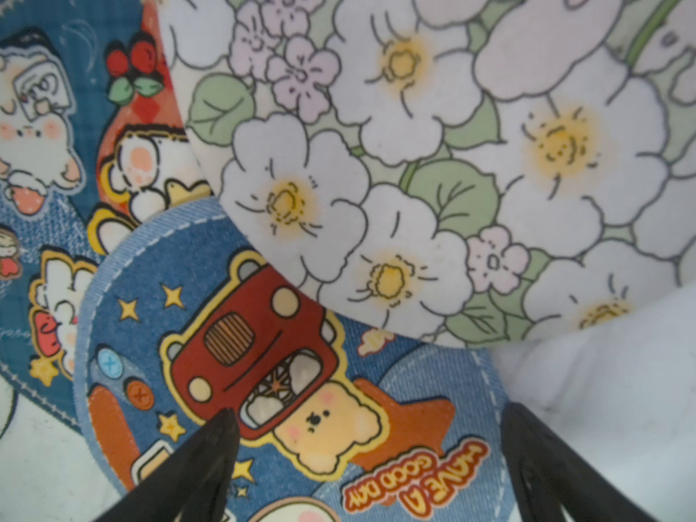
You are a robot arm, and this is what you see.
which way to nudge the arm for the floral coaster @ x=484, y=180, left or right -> Right.
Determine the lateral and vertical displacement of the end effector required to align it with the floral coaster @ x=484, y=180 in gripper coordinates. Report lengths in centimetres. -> The alignment correction needed for the floral coaster @ x=484, y=180 in the tool frame is 3.2 cm right and 6.9 cm up.
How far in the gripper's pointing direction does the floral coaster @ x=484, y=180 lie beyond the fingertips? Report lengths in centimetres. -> 2.1 cm ahead.
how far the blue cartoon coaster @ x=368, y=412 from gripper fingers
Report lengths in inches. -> The fingertips are 0.5 in from the blue cartoon coaster @ x=368, y=412.
